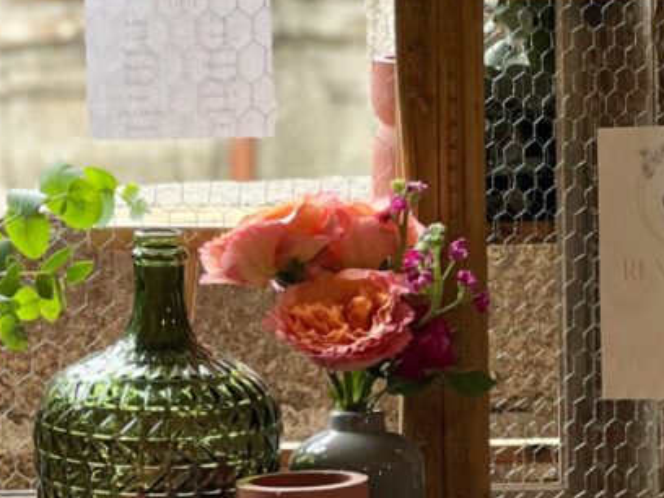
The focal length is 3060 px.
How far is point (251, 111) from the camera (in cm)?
236.5
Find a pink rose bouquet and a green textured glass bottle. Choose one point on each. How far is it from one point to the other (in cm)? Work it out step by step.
Pink rose bouquet: at (358, 288), depth ≈ 211.2 cm
Green textured glass bottle: at (150, 467), depth ≈ 210.3 cm
Gap in the image plane ≈ 18.8 cm
Depth gap = 211.2 - 210.3 = 0.9 cm
Distance = sqrt(gap in the image plane^2 + depth gap^2) = sqrt(18.8^2 + 0.9^2) = 18.8 cm
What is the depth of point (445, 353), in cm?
212.5
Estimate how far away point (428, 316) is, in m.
2.133
